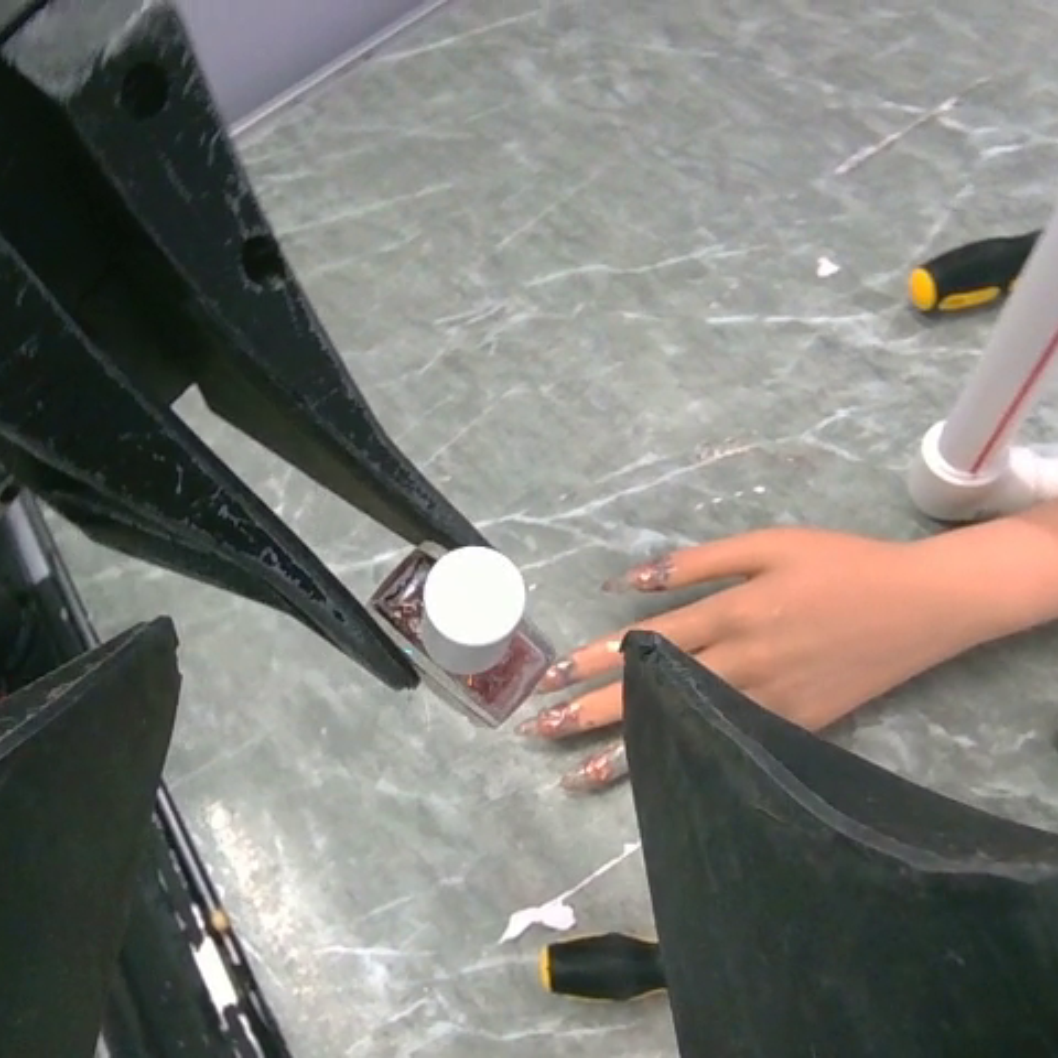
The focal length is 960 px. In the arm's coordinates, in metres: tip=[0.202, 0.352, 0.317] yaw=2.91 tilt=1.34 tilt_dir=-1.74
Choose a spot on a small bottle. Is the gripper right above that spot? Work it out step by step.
Small bottle: at (450, 596)
Spot straight below the gripper: (591, 870)
Offset right in the picture ~ 0.010 m (measured parallel to the ground, though from here the point appears left of the landing spot)
Offset up in the picture ~ 0.006 m
Picture right, in the arm's axes = (cos(yaw), sin(yaw)) = (cos(2.91), sin(2.91)) = (-0.973, 0.230)
Picture up, in the arm's axes = (-sin(yaw), cos(yaw)) = (-0.230, -0.973)
Move = offset right * picture right + offset up * picture up = 0.010 * (-0.973, 0.230) + 0.006 * (-0.230, -0.973) = (-0.011, -0.004) m
New position = tip + move = (0.202, 0.352) + (-0.011, -0.004) = (0.191, 0.348) m
Distance to move = sqrt((-0.011)**2 + (-0.004)**2) = 0.012 m
Lined up (within 0.02 m)? 0.012 < 0.02, so yes
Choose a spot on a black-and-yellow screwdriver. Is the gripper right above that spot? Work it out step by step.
Black-and-yellow screwdriver: at (962, 281)
Spot straight below the gripper: (591, 870)
Offset right in the picture ~ 0.199 m
Offset up in the picture ~ 0.261 m
Picture right, in the arm's axes = (cos(yaw), sin(yaw)) = (cos(2.91), sin(2.91)) = (-0.973, 0.230)
Picture up, in the arm's axes = (-sin(yaw), cos(yaw)) = (-0.230, -0.973)
Move = offset right * picture right + offset up * picture up = 0.199 * (-0.973, 0.230) + 0.261 * (-0.230, -0.973) = (-0.254, -0.208) m
New position = tip + move = (0.202, 0.352) + (-0.254, -0.208) = (-0.052, 0.144) m
Distance to move = sqrt((-0.254)**2 + (-0.208)**2) = 0.328 m
Lined up (within 0.02 m)? 0.328 >= 0.02, so no
